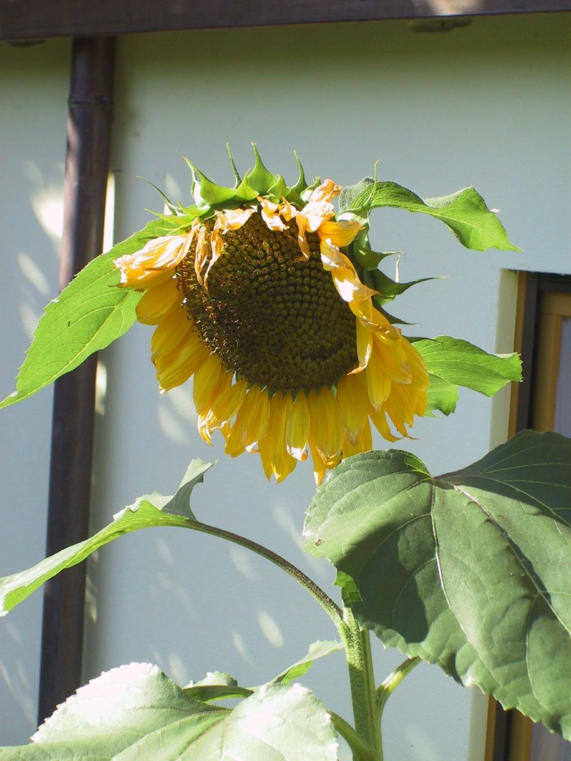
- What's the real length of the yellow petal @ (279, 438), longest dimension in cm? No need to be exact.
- 8 centimetres.
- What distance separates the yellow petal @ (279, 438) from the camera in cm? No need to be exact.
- 117 centimetres.
